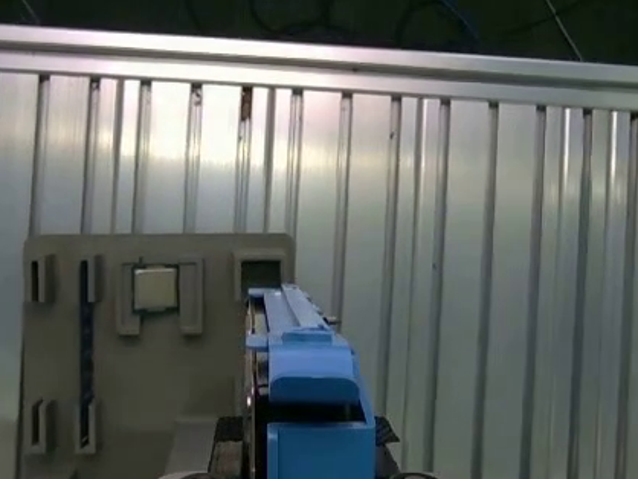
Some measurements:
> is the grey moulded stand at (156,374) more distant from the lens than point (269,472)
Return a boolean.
true
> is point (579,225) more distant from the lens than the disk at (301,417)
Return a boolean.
true
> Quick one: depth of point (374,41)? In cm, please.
I'd estimate 133.0 cm.
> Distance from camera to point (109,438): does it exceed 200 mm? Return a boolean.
true
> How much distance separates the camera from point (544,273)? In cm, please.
Roughly 51.1 cm.
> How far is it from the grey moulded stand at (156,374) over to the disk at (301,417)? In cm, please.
36.7 cm
